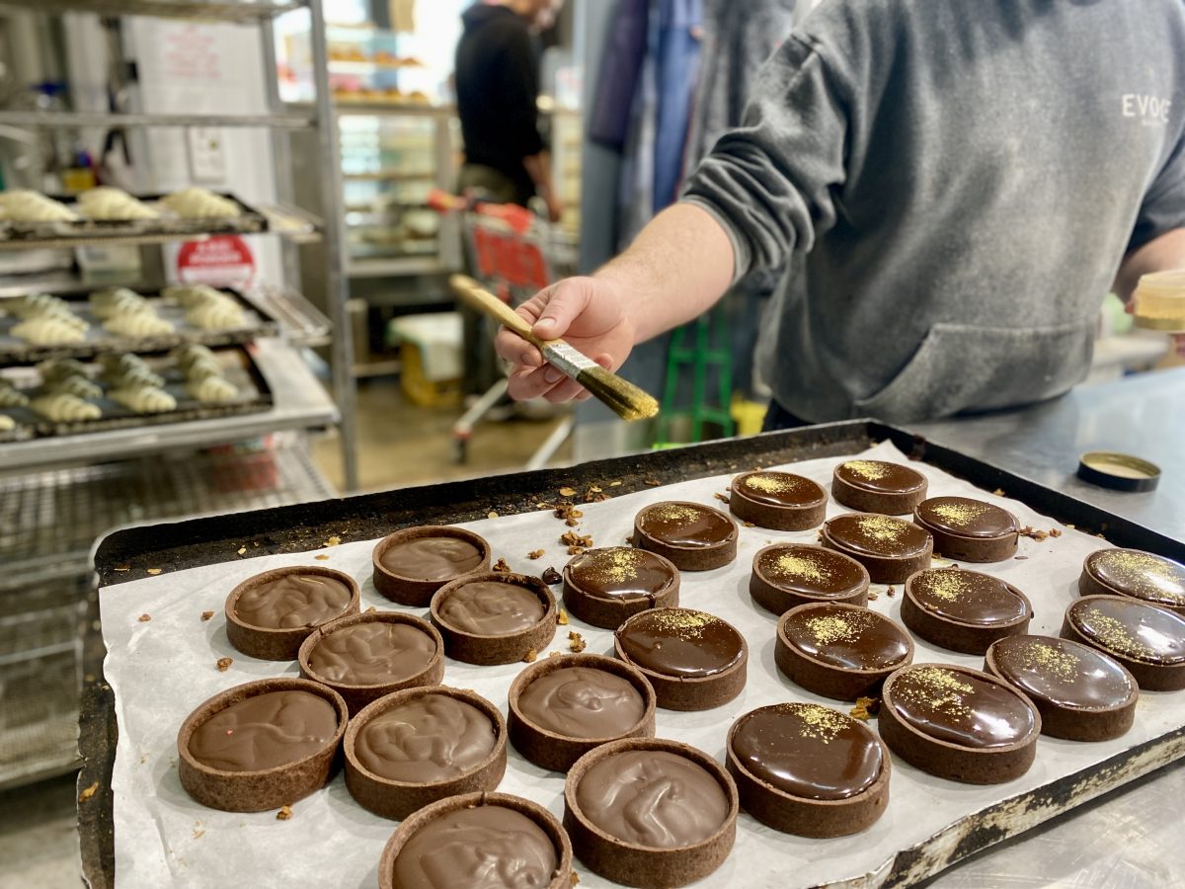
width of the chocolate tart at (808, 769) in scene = 3.5 inches
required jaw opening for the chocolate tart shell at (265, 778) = 3.6 inches
